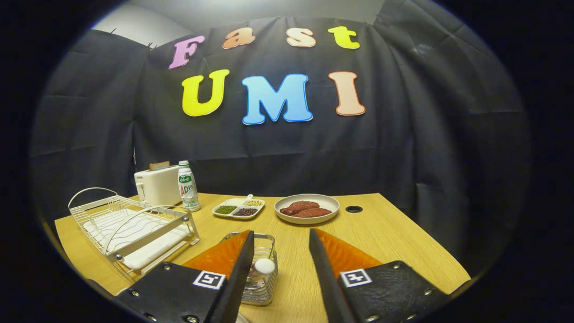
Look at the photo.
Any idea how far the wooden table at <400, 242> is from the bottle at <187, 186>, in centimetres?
62.8 cm
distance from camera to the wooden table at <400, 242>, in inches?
10.6 in
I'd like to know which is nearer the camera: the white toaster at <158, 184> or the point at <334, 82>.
the white toaster at <158, 184>
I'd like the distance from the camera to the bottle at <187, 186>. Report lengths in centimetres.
49.9 cm
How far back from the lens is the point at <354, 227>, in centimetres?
38.6 cm
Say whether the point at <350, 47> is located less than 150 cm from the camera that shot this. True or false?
true
